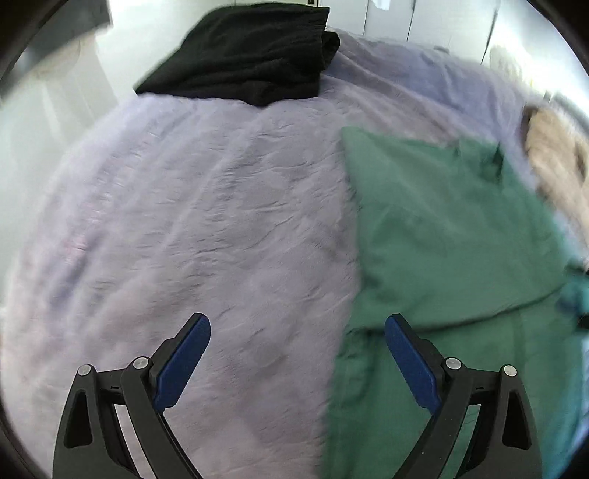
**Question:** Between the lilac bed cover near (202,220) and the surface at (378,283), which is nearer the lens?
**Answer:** The surface at (378,283).

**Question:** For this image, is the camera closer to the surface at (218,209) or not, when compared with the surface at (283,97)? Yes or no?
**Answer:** Yes.

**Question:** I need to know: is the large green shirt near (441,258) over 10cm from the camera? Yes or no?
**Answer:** Yes.

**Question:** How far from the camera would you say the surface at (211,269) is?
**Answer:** 17.5cm.

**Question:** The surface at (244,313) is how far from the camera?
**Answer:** 16.0cm.

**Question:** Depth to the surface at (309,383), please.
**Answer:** 13.5cm.

